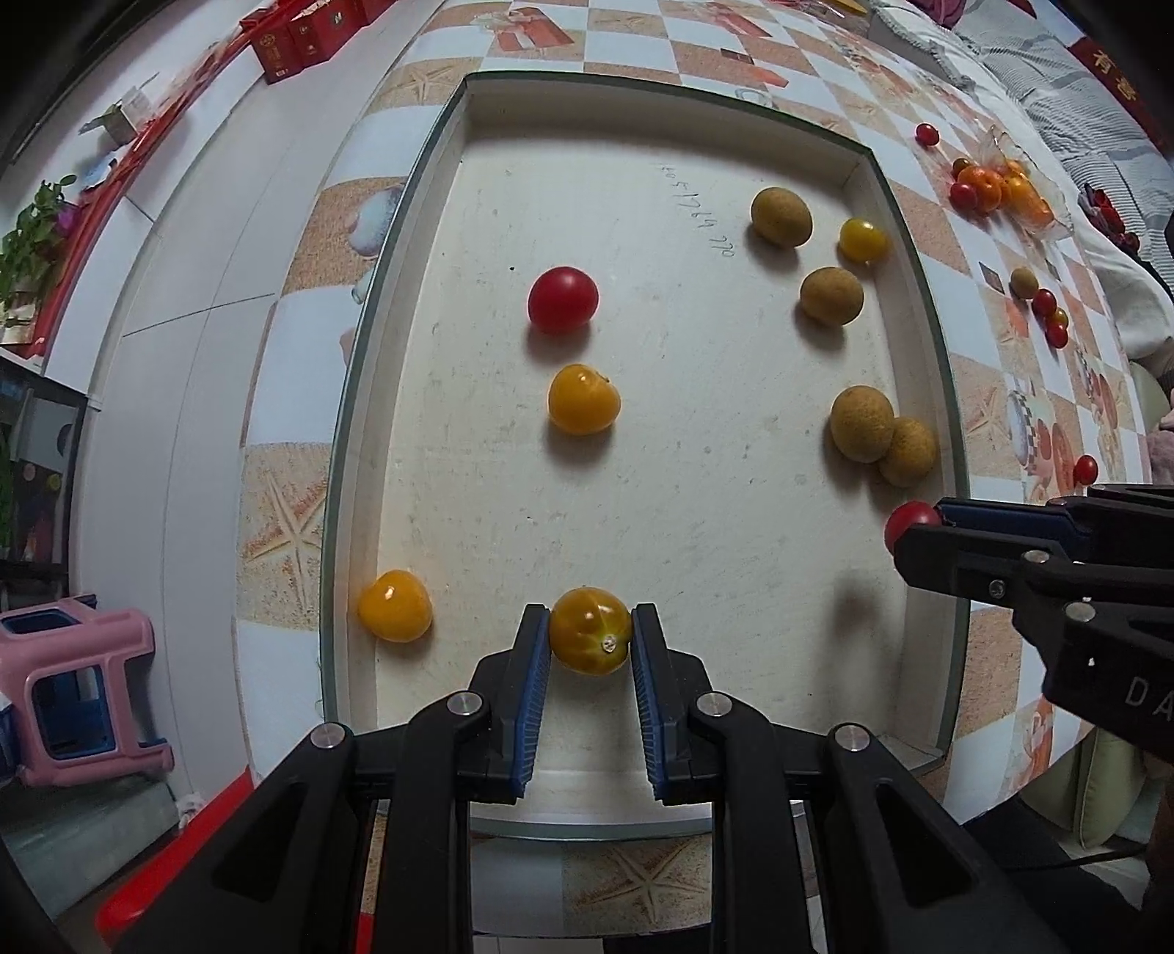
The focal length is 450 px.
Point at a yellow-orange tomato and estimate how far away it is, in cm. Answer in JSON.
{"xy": [588, 630], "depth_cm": 11.2}
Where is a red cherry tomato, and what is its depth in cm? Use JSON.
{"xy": [564, 296], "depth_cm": 13.5}
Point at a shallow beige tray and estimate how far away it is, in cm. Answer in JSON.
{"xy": [719, 508], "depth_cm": 14.8}
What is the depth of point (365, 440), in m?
0.126
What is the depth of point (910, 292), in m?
0.148
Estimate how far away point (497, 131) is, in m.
0.166
